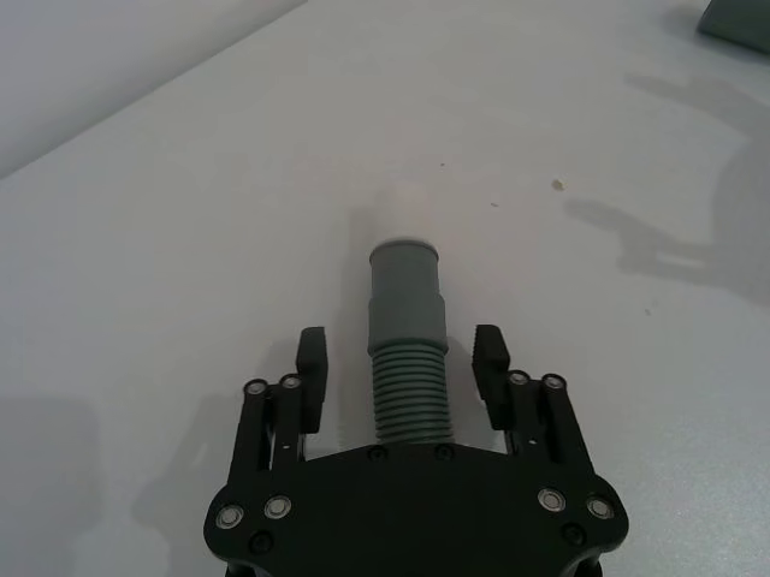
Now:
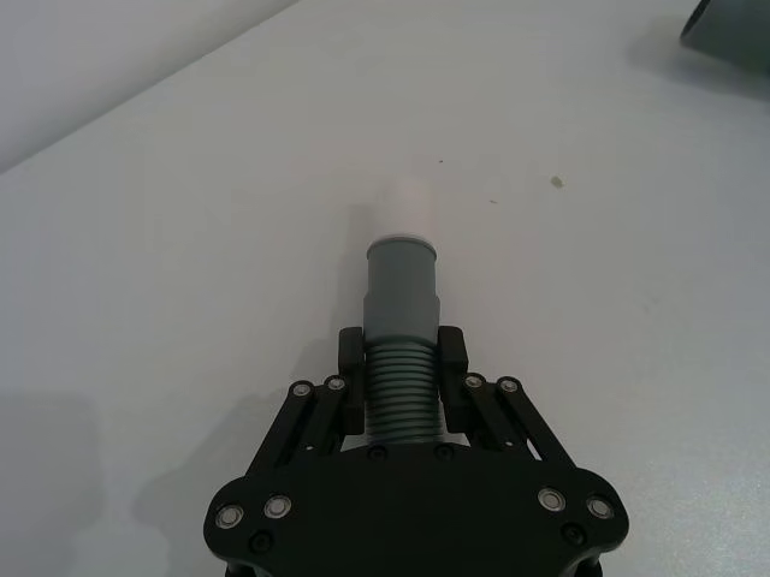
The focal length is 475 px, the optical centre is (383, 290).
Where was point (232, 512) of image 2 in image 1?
on the gripper
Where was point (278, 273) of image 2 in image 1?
[281, 275]
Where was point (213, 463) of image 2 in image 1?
[216, 463]
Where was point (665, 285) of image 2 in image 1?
[667, 287]
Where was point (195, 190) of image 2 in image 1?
[200, 194]
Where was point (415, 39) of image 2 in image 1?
[418, 43]
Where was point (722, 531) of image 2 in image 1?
[724, 534]
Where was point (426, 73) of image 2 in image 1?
[428, 78]
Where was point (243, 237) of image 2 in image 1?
[247, 240]
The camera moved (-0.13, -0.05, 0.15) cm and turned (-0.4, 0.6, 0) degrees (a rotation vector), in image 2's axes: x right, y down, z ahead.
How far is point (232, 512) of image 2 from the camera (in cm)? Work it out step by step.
In image 1: it moves with the camera, so can't triangulate
Estimated depth: about 9.8 cm
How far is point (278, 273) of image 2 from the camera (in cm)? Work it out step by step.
In image 1: (281, 275)
Lens distortion: small
With the camera's turn undone = (281, 275) rotated by (0.4, -0.6, 0) degrees = (276, 272)
Parallax in x = 276 - 278 = -2 px, too small to triangulate
Estimated depth: about 19.1 cm
